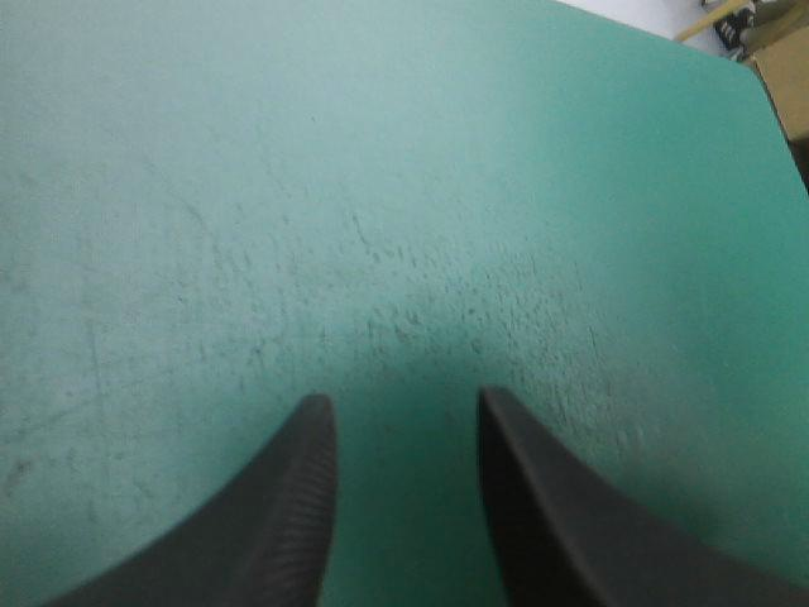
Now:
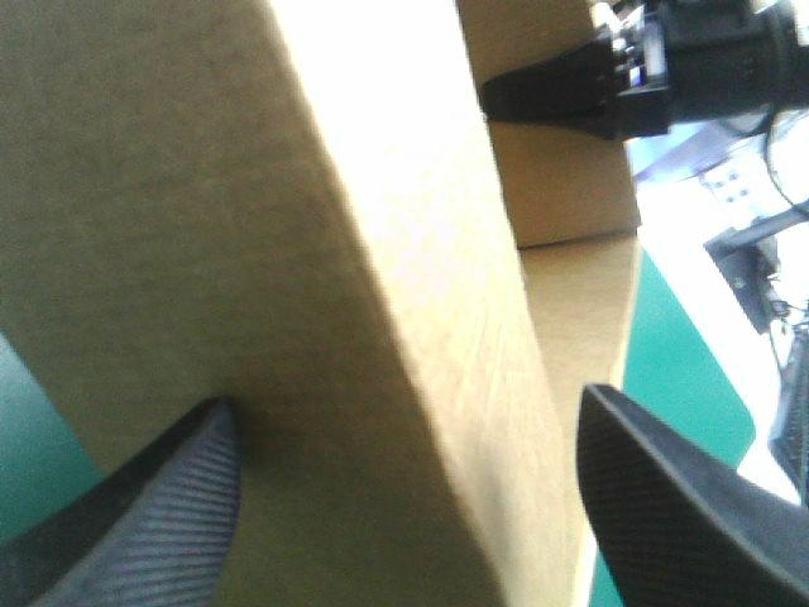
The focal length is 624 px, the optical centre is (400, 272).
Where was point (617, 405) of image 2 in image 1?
on the gripper
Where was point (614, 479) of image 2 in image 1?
on the gripper
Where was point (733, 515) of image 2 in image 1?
on the gripper
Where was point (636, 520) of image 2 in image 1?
on the gripper
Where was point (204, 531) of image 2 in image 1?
on the gripper
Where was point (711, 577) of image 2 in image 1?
on the gripper
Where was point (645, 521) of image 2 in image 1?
on the gripper
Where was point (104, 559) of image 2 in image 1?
on the gripper
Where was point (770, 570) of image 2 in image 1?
on the gripper
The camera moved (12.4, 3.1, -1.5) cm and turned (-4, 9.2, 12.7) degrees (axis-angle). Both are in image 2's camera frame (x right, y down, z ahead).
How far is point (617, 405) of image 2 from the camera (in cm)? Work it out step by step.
In image 1: it moves with the camera, so can't triangulate
Depth by eye ≈ 10.5 cm
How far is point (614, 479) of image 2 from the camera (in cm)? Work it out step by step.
In image 1: it moves with the camera, so can't triangulate
Depth by eye ≈ 10.1 cm
